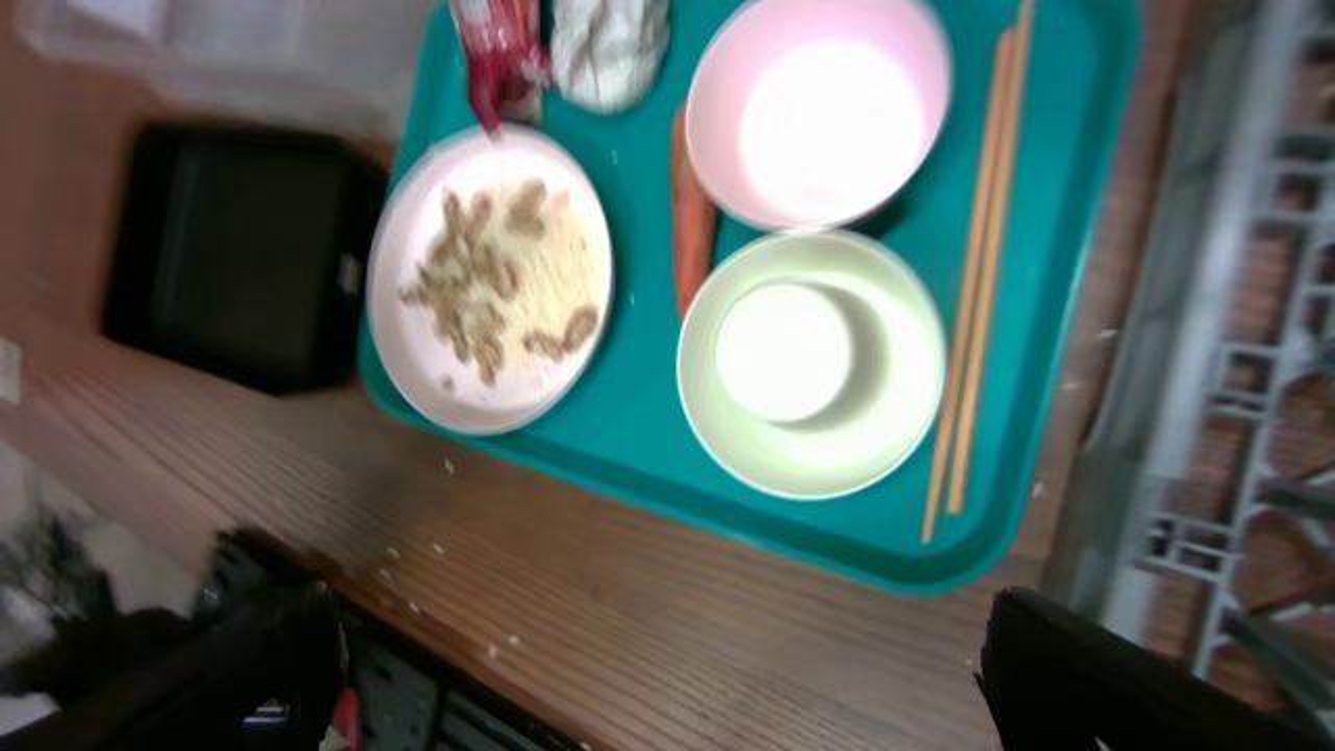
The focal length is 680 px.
width of the small white cup:
2 inches
lens-to-small white cup distance:
10 inches
more distant of the carrot / the plate at column 474, row 163:
the plate
the plate at column 474, row 163 distance from the small white cup at column 785, row 332:
10 inches
